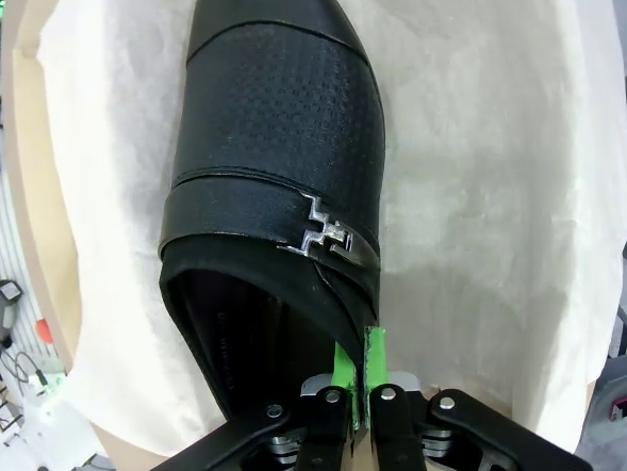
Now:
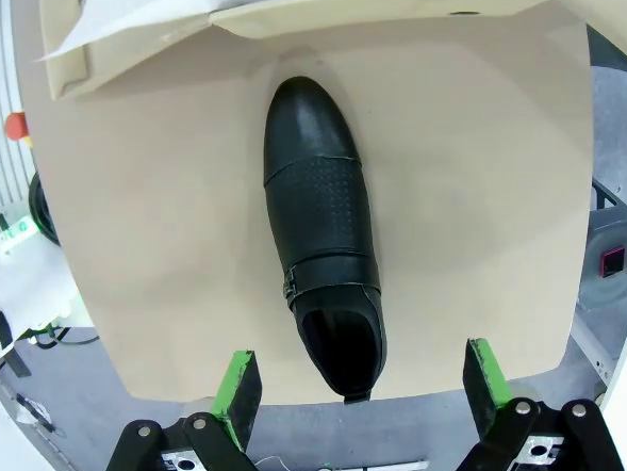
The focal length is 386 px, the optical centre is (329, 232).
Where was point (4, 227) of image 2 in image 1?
[44, 382]
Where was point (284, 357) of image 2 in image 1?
out of view
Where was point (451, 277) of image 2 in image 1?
out of view
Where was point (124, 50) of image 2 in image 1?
hidden
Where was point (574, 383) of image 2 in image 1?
out of view
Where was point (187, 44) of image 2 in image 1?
hidden
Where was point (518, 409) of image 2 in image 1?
on the gripper
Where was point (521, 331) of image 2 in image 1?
out of view
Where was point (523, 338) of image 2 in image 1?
out of view
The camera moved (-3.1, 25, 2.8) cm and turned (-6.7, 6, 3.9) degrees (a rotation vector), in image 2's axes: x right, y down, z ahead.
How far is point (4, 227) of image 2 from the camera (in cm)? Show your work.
Same point in image 1: (44, 382)
Lens distortion: too large to triangulate
Estimated depth ≈ 46.1 cm
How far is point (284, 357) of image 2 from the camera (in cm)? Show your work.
Same point in image 1: out of view, so can't triangulate
Estimated depth ≈ 42.2 cm
